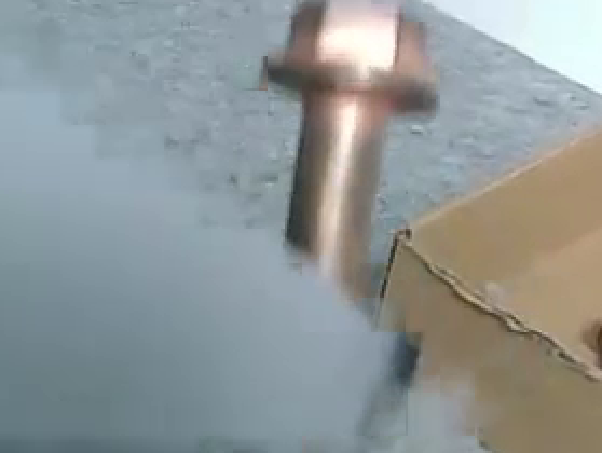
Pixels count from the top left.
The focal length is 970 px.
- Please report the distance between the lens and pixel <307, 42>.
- The camera is 0.111m from pixel <307, 42>.
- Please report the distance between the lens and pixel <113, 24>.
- The camera is 0.483m from pixel <113, 24>.
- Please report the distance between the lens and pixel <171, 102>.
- The camera is 0.428m from pixel <171, 102>.
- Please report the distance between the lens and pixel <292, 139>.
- The camera is 0.419m from pixel <292, 139>.
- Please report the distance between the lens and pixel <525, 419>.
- The camera is 0.268m from pixel <525, 419>.
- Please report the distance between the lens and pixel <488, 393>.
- The camera is 0.274m from pixel <488, 393>.
